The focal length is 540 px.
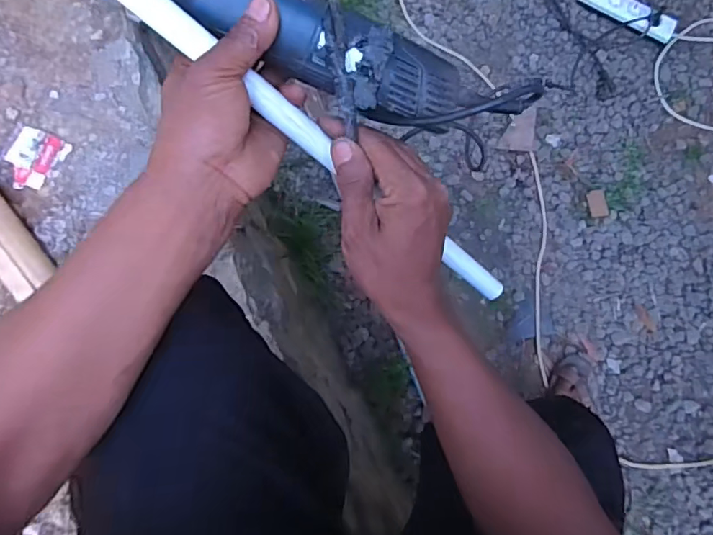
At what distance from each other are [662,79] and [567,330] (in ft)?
2.116

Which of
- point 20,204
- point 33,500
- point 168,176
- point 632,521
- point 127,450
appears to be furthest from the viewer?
point 632,521

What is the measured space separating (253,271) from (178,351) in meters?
0.406

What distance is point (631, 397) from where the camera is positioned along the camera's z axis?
111.6cm

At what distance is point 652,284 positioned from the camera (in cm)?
113.7

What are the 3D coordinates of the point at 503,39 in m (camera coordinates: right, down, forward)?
(0.351, -0.540, 1.180)

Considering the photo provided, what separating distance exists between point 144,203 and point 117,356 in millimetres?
87

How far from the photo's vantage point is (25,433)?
32.4cm

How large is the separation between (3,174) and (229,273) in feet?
1.111

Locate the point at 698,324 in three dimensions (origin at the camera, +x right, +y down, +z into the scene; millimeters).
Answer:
(767, 129, 1113)

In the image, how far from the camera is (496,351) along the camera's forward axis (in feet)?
3.865

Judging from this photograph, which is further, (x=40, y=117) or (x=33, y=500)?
(x=40, y=117)

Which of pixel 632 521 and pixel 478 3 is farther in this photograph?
pixel 478 3

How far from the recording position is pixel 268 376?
431mm

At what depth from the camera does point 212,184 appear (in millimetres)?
323

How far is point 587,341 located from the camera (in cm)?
115.1

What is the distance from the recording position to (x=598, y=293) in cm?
115.4

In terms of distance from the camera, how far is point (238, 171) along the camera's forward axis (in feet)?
1.085

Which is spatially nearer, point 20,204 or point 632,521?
point 20,204

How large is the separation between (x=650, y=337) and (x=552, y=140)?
0.496 meters

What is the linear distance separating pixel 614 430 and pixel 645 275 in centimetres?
34.5

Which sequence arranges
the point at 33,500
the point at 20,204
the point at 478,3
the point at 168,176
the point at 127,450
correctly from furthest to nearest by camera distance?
the point at 478,3, the point at 20,204, the point at 127,450, the point at 33,500, the point at 168,176

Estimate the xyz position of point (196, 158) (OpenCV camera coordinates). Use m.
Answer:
(-0.087, -0.063, 0.314)
